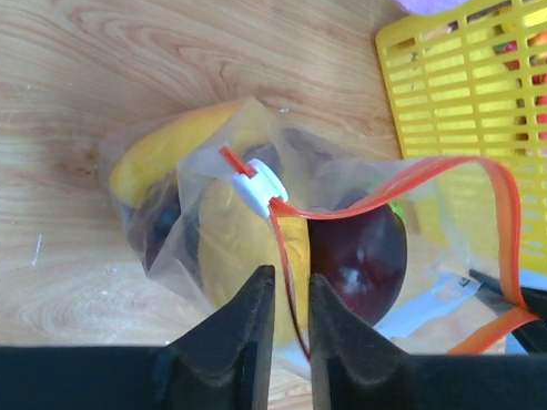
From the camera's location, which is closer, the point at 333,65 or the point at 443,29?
the point at 443,29

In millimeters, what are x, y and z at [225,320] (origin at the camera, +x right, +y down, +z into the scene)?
(-11, 26, 97)

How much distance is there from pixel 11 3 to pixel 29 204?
0.412ft

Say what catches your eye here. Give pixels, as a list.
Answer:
- zipper strip [284, 256]

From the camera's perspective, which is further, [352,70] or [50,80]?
[352,70]

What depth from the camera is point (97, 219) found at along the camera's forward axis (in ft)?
1.039

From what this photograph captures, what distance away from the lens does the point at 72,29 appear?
0.302 metres

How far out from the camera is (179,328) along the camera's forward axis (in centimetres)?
35.7

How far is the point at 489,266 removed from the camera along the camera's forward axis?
0.241 metres

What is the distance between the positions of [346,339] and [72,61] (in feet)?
0.959

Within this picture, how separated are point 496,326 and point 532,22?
0.837ft

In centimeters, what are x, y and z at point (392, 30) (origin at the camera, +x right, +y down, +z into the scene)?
(12.1, -17.7, 44.1)

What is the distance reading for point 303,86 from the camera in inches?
16.60

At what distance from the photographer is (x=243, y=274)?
0.634 feet

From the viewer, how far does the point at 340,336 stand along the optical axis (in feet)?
0.287

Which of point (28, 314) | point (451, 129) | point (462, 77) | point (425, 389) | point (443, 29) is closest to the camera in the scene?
point (425, 389)

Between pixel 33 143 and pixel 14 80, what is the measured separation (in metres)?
0.040

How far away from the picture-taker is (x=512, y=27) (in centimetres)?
34.7
